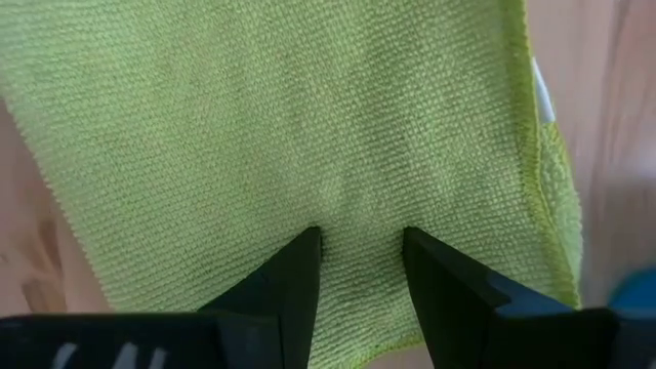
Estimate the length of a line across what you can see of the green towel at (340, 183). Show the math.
Real size ~ 15.4 cm
Edges: (49, 183), (571, 183)
Apparent size = 571 - 49 = 522 px
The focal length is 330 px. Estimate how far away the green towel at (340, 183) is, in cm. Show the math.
Depth = focal length * real size / apparent size = 330 * 15.4 / 522 = 9.7 cm
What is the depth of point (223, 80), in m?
0.091
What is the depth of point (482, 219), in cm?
10.3
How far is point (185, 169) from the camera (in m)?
0.095
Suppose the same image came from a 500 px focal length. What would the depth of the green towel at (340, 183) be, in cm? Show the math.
Depth = focal length * real size / apparent size = 500 * 15.4 / 522 = 14.8 cm
